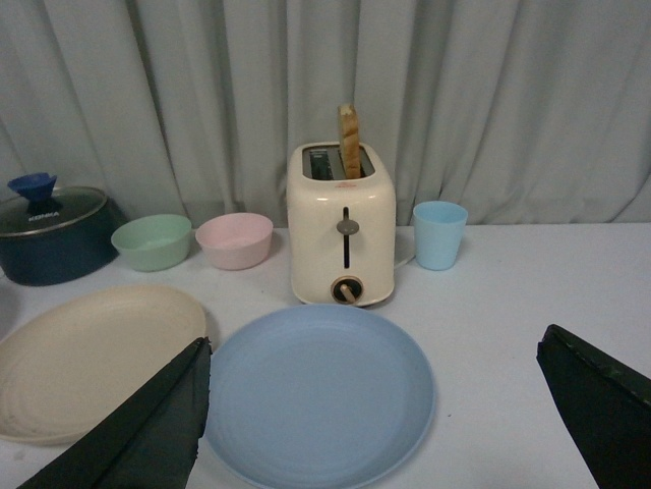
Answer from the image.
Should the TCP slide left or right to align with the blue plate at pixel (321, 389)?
left
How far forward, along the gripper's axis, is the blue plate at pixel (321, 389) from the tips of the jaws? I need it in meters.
0.208
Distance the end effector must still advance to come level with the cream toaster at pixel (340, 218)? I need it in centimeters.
33.0
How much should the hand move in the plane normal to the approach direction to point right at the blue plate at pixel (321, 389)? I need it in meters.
0.013 left, 0.258 down
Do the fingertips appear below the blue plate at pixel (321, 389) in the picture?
no
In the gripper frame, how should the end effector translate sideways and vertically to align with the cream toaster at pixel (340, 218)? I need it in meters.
0.007 right, 0.126 down
